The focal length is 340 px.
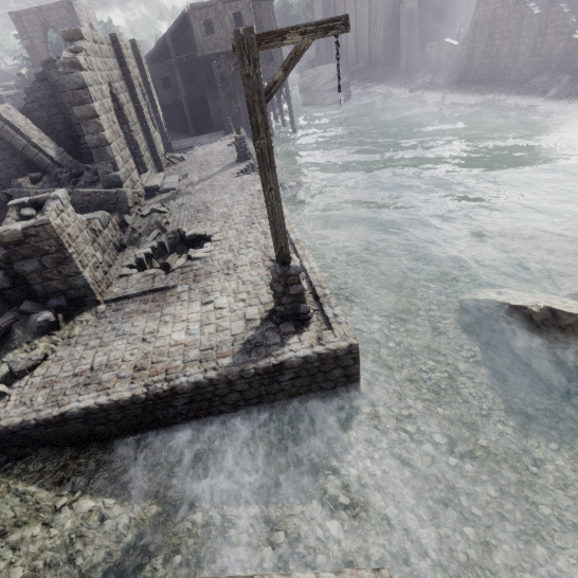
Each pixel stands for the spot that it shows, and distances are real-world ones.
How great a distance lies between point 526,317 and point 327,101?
1822 inches

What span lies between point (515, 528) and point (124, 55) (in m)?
22.9

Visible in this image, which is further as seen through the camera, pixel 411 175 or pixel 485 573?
pixel 411 175

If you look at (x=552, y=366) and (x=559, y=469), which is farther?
(x=552, y=366)

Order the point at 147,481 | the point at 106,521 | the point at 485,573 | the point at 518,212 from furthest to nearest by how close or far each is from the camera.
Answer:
1. the point at 518,212
2. the point at 147,481
3. the point at 106,521
4. the point at 485,573

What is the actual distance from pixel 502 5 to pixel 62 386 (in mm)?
40448

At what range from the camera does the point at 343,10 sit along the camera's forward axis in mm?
54961

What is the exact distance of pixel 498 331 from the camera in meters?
8.58

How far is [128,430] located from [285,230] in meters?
4.81

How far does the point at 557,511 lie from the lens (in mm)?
5326

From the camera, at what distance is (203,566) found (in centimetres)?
473

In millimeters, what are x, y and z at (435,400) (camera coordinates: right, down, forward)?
(3023, 2335, 7110)

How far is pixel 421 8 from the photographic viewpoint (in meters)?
40.9

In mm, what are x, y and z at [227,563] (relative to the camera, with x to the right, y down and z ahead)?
(-915, 4044, 4742)

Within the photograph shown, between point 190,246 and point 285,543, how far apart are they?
9.92m

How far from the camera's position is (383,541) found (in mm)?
5047

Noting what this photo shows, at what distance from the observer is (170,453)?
611cm

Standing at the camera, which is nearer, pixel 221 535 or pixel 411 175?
pixel 221 535

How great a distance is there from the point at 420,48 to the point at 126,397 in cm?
5152

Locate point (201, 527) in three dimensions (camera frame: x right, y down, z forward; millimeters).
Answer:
(-1399, 3816, 5152)

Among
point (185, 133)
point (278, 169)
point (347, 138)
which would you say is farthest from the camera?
point (185, 133)

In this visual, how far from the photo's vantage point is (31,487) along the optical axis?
536cm

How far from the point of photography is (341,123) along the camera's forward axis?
1356 inches
